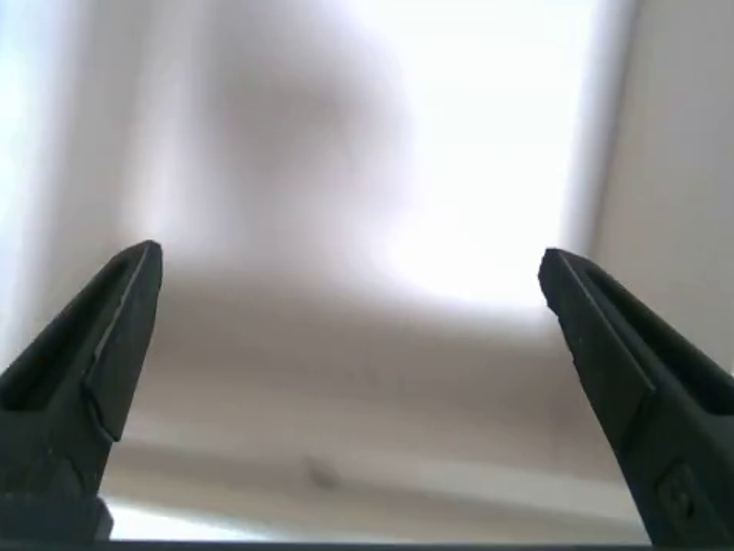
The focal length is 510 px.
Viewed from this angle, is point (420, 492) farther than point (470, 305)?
No

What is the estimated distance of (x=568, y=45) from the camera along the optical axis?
0.400 m

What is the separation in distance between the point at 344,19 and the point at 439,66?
0.081m

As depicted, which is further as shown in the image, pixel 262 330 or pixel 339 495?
pixel 262 330

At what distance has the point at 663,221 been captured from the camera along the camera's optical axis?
1.062 ft

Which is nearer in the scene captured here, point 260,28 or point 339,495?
point 339,495

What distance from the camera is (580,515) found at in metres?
0.261

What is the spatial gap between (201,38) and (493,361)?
1.061 feet

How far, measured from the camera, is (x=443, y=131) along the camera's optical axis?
392 mm

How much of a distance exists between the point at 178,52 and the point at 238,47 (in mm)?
46

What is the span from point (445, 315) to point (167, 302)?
0.675ft

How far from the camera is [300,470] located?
254 millimetres

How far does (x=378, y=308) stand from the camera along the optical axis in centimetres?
38.2

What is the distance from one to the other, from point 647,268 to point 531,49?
0.190 meters

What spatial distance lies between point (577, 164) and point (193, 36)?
299 millimetres

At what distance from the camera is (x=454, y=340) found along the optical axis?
388 millimetres

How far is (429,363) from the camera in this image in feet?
1.264

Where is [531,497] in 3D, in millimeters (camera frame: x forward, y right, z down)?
(262, 81, 111)

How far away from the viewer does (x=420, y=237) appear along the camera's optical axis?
0.388 m

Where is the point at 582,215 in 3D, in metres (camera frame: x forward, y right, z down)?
(0.390, 0.158, -0.044)

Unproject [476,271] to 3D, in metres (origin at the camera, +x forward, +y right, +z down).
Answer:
(0.391, 0.081, -0.003)
